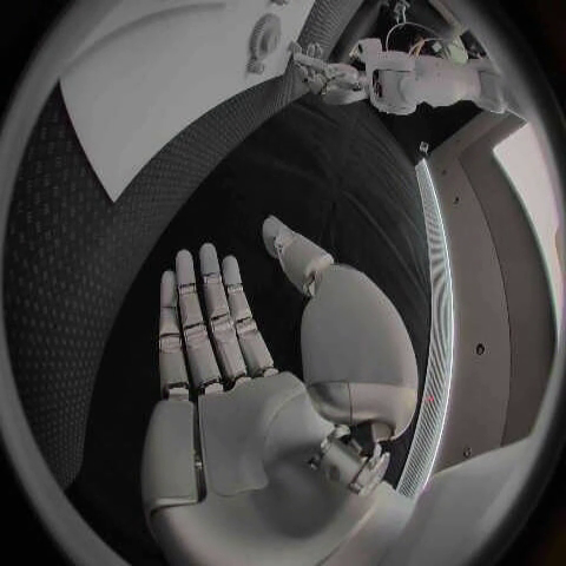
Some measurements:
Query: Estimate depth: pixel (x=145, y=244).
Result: Around 18.5 cm
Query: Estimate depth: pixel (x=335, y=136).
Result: Around 96.0 cm
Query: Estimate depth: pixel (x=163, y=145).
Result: Around 12.3 cm
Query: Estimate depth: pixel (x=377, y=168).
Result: Around 109.3 cm
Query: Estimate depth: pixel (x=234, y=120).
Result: Around 22.4 cm
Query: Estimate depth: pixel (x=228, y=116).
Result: Around 19.9 cm
